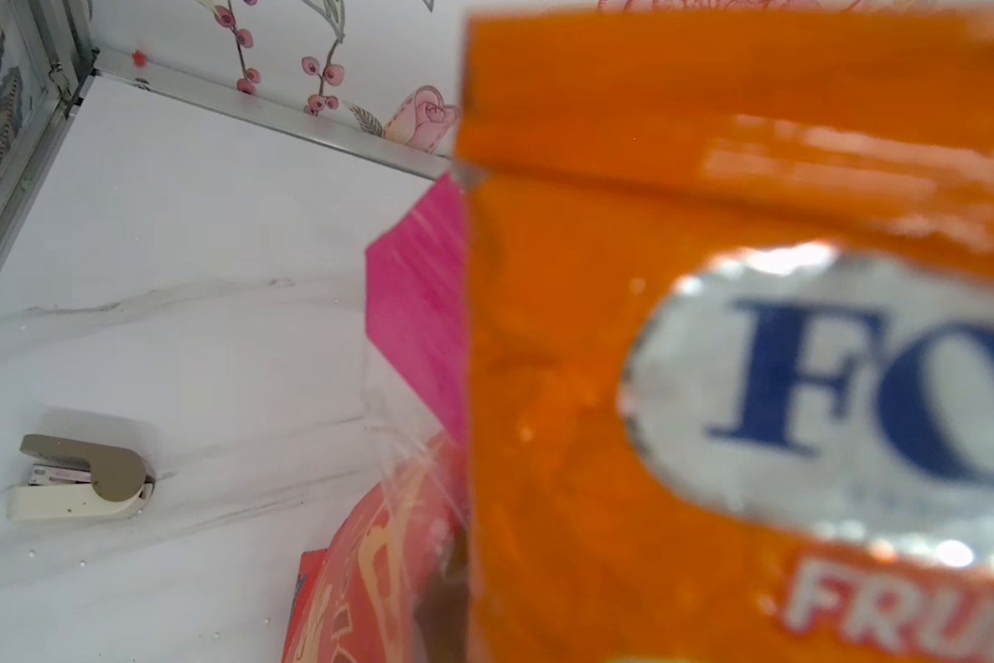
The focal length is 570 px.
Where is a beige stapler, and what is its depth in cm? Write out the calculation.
Pixel: (88, 479)
Opposite edges: (28, 477), (152, 477)
Apparent size = 152 - 28 = 124 px
Real size: about 6.2 cm
Depth = focal length * real size / apparent size = 570 * 6.2 / 124 = 28.5 cm
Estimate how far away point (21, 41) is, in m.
0.402
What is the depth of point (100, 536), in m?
0.305
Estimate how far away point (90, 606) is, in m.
0.293
